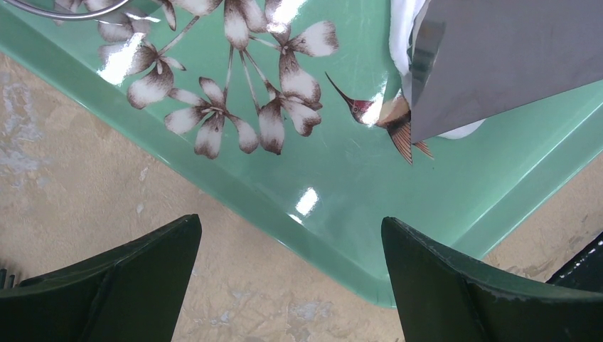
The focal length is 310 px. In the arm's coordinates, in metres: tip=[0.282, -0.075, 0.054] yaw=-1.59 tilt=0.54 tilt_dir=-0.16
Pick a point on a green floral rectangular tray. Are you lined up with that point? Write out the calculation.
Green floral rectangular tray: pixel (187, 67)
Where the gripper would land: (286, 191)
Gap right in the picture ≈ -0.051 m
Gap up in the picture ≈ 0.072 m
Picture right, in the arm's axes = (cos(yaw), sin(yaw)) = (cos(-1.59), sin(-1.59)) = (-0.019, -1.000)
Picture up, in the arm's axes = (-sin(yaw), cos(yaw)) = (1.000, -0.019)
Move = gap right · picture right + gap up · picture up = -0.051 · (-0.019, -1.000) + 0.072 · (1.000, -0.019) = (0.073, 0.050) m
Goal = tip + move = (0.282, -0.075) + (0.073, 0.050) = (0.355, -0.025) m
Distance to move = √(0.073² + 0.050²) = 0.088 m
Lined up (within 0.02 m)? 0.088 ≥ 0.02, so no
